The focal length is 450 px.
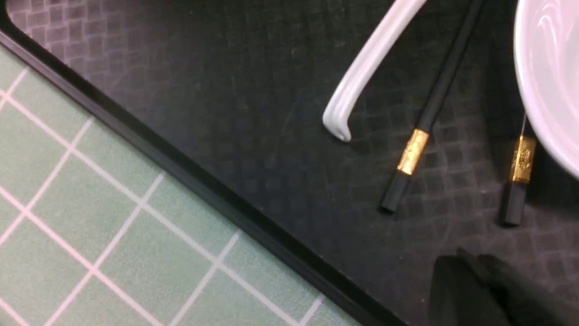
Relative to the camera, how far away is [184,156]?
0.224 meters

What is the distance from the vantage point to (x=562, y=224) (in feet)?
0.628

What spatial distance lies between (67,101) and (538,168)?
232 millimetres

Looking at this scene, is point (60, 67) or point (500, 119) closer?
point (500, 119)

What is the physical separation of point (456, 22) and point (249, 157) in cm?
11.8

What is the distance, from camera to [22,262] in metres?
0.227

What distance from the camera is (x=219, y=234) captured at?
216 mm

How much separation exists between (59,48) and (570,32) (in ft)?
0.827

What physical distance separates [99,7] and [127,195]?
0.341 feet

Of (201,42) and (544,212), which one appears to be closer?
(544,212)

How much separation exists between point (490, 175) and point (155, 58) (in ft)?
0.568

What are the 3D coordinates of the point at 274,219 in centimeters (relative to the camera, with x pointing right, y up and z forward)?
(-0.7, -2.6, 21.1)

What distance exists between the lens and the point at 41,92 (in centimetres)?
24.5

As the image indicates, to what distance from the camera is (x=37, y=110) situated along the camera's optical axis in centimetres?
24.3

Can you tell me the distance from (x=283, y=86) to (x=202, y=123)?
4.4 cm

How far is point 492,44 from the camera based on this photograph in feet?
0.697

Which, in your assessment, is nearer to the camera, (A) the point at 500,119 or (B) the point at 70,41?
(A) the point at 500,119

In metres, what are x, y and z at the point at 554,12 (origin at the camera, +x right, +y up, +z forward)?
(0.115, 0.066, 0.197)

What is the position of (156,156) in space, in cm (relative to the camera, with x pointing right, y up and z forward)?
(-6.4, 0.3, 22.2)

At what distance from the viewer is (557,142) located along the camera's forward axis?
0.564ft

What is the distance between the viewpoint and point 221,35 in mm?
235
